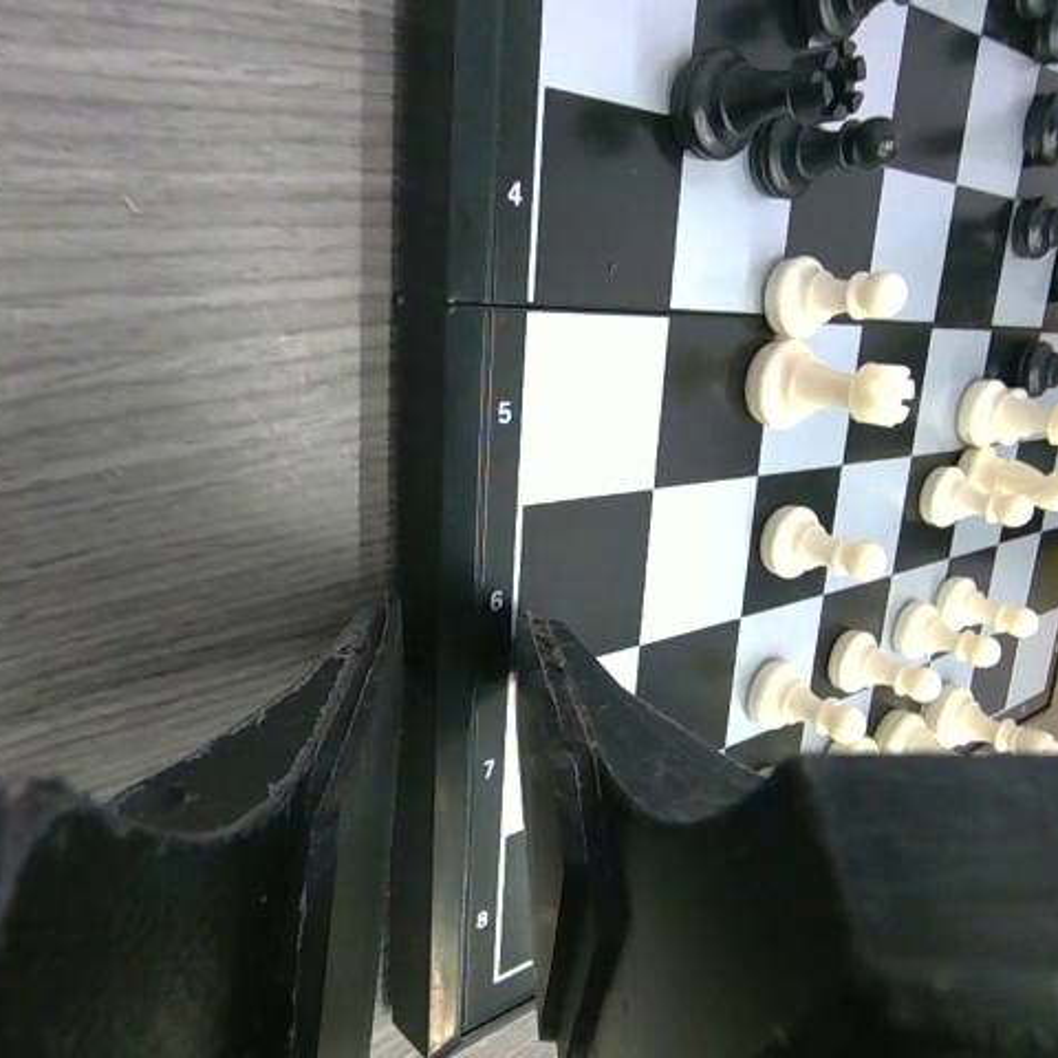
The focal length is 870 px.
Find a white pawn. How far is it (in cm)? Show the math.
Position in the image: (803, 296)
Edge pixels: (765, 297), (907, 297)
Apparent size = 907 - 765 = 142 px
Real size ≈ 2.7 cm
Depth = focal length * real size / apparent size = 870 * 2.7 / 142 = 16.5 cm
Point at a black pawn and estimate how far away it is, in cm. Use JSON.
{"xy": [790, 153], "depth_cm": 15.3}
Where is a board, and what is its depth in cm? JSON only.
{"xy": [622, 474], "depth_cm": 15.5}
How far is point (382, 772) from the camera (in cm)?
11.6
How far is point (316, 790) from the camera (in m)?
0.077
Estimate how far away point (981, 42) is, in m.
0.190
